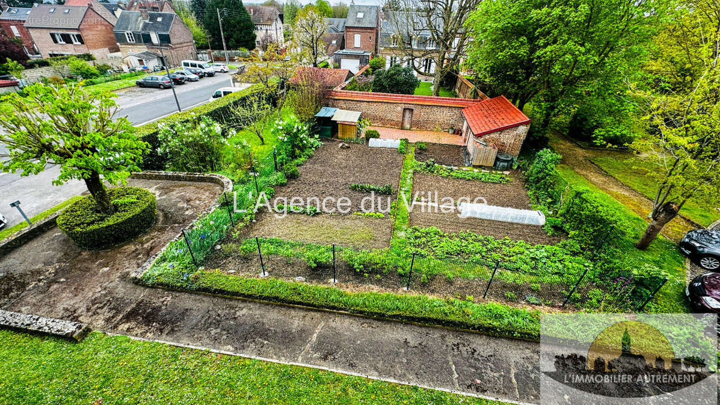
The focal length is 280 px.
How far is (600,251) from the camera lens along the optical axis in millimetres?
10202

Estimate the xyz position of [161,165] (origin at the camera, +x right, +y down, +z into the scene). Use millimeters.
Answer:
(-11680, -2188, 16185)

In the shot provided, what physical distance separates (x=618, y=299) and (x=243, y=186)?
15.3 m

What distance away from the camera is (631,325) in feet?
25.2

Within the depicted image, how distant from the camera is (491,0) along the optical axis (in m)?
18.2

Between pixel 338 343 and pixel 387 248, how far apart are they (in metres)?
4.07

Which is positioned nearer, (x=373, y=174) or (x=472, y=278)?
(x=472, y=278)

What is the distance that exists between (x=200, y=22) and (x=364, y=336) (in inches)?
2995

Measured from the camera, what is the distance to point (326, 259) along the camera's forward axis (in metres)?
9.70

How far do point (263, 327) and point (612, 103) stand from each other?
2123 cm

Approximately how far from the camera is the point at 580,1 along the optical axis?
14.3 m

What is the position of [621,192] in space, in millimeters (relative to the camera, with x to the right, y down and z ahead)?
(14889, -545, 15751)

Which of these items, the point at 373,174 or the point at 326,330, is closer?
the point at 326,330

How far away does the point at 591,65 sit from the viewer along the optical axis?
15.3 meters

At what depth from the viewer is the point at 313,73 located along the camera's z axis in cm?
2573

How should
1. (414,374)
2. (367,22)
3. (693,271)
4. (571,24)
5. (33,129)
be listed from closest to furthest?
(414,374) → (33,129) → (693,271) → (571,24) → (367,22)

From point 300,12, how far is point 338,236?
122 ft

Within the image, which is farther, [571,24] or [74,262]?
[571,24]

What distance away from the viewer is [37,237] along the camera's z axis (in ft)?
35.1

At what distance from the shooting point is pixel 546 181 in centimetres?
1456

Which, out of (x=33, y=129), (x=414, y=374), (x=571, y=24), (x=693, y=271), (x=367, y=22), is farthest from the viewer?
(x=367, y=22)

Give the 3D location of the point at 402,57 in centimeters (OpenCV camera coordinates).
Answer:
(494, -1705, 3245)

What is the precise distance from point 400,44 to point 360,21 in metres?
23.9
